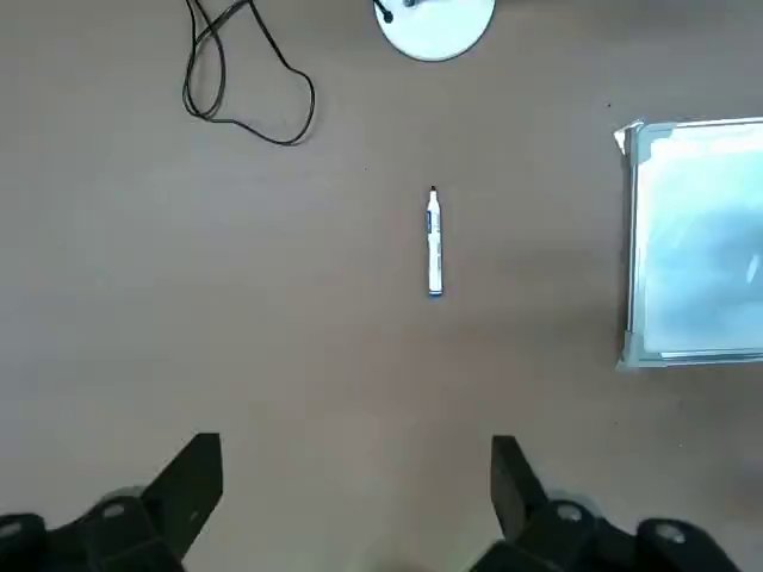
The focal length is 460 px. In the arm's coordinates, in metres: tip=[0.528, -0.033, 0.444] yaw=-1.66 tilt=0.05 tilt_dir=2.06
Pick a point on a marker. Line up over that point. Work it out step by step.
Marker: at (433, 207)
Going straight down, the gripper lands at: (396, 280)
Error right in the picture: about 0.045 m
Error up in the picture: about 0.090 m
Picture right, in the arm's axes = (cos(yaw), sin(yaw)) = (cos(-1.66), sin(-1.66)) = (-0.089, -0.996)
Picture up, in the arm's axes = (-sin(yaw), cos(yaw)) = (0.996, -0.089)
Move = error right * picture right + error up * picture up = 0.045 * (-0.089, -0.996) + 0.090 * (0.996, -0.089) = (0.086, -0.053) m
Target = tip + move = (0.528, -0.033) + (0.086, -0.053) = (0.614, -0.086) m
Distance to move = sqrt(0.086^2 + (-0.053)^2) = 0.101 m
Lined up to begin with (within 0.02 m)? 0.101 >= 0.02, so no
